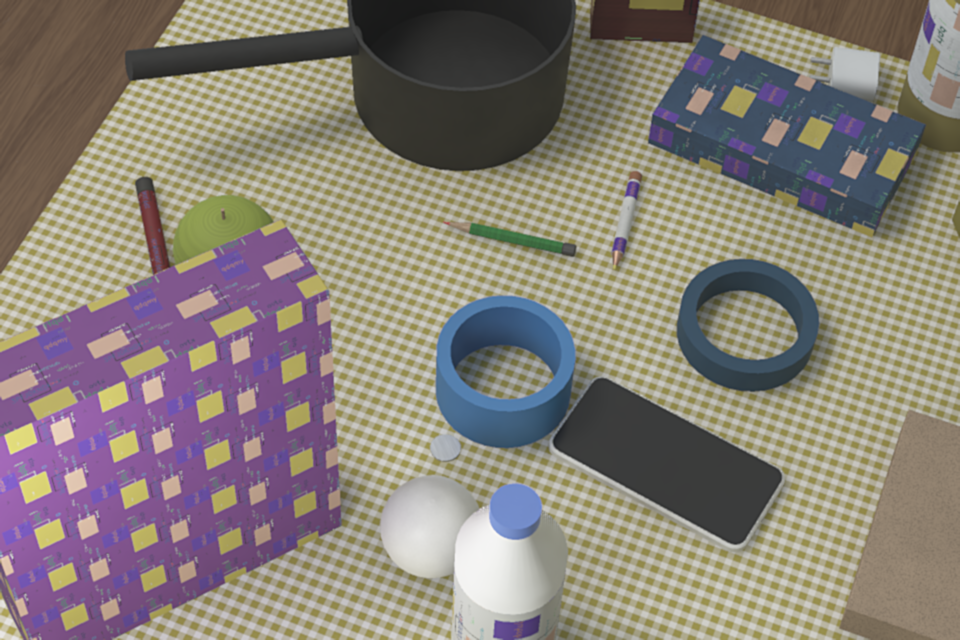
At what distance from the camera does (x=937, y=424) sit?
136.6 centimetres

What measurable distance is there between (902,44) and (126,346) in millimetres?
2004

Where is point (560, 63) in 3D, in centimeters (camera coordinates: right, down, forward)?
(5.9, -18.9, 147.7)

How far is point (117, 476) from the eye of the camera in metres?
1.145

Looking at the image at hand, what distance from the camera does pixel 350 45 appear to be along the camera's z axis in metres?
1.465

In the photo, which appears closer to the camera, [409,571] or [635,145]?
[409,571]

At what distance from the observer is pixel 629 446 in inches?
54.12

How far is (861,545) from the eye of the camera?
134.6cm

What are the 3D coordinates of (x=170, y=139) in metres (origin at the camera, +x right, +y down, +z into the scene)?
(-0.235, -0.137, 1.526)

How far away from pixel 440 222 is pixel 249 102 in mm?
187

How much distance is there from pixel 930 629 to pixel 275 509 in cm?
42.4

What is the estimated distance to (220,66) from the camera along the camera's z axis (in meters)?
1.432

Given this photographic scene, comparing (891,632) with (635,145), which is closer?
(891,632)

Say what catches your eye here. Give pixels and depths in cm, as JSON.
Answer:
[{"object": "plug", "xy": [852, 72], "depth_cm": 155.5}, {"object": "coin", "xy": [445, 448], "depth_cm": 137.6}]

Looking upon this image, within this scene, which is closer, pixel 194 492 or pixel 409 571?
pixel 194 492

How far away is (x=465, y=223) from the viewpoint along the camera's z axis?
1479 mm

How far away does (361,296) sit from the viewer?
144.9 cm

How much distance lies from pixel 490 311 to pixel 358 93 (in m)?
0.232
